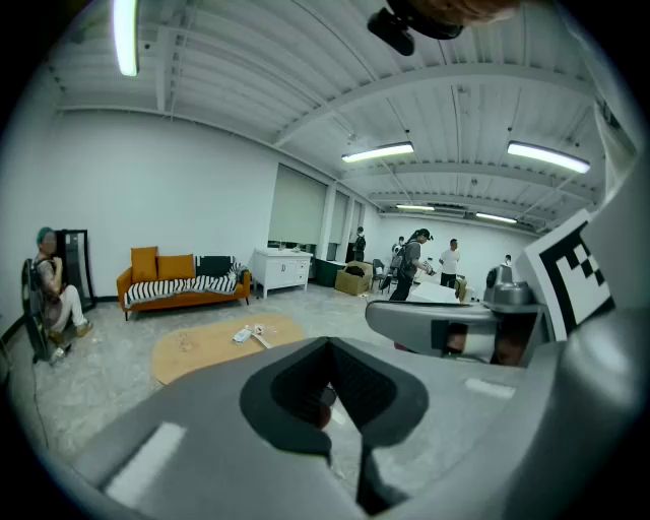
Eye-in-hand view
pixel 293,269 camera depth: 2.82 m
pixel 312,225 camera depth: 3.76 m
pixel 278,175 camera depth: 2.77 m
pixel 461,254 camera depth: 4.04 m
pixel 467,243 camera depth: 3.91 m
pixel 300,193 camera depth: 3.27 m
estimated 3D distance, pixel 278,175 to pixel 300,193: 0.65 m
